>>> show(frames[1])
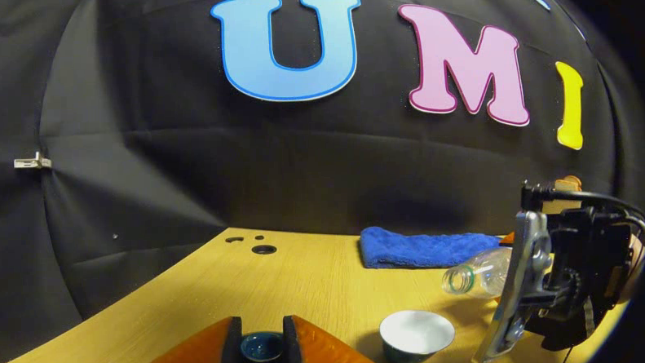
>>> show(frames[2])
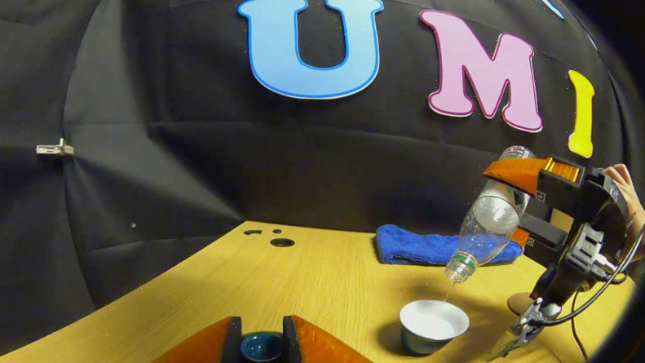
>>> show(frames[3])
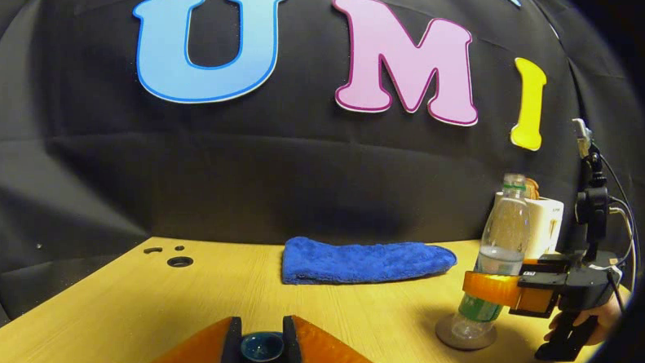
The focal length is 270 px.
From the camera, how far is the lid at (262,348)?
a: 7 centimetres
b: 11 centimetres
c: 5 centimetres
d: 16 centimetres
b

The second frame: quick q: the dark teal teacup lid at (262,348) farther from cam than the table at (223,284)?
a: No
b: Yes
a

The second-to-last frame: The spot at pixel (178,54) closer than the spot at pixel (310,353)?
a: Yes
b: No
b

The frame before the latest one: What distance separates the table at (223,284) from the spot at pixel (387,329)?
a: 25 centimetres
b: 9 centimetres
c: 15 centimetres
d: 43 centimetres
a

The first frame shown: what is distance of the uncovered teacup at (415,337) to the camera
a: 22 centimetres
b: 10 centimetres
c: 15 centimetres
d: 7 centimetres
a

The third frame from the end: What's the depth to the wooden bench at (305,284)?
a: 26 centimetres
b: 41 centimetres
b

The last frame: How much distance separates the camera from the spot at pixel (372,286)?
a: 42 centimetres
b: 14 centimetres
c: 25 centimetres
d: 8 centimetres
a

